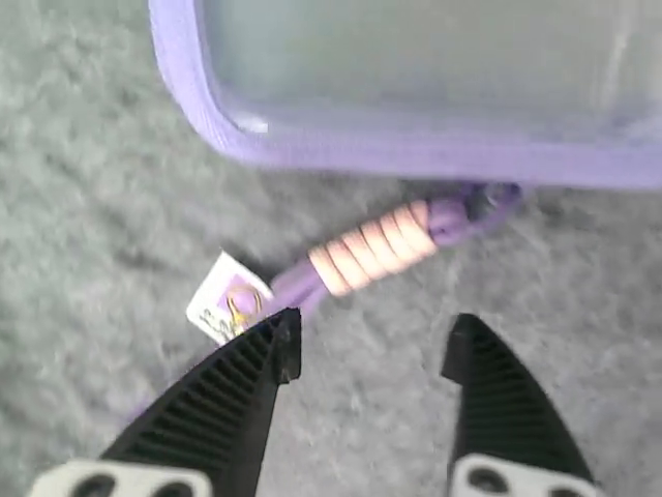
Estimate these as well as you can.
Which of the spot at pixel (383, 242) and the spot at pixel (430, 60) is at the greater distance from the camera?
the spot at pixel (383, 242)
For the spot at pixel (159, 421) and the spot at pixel (102, 36), whose distance to the camera is larger?
the spot at pixel (102, 36)
Could you check which is nearer to the camera, the spot at pixel (64, 367) or the spot at pixel (217, 472)?
the spot at pixel (217, 472)
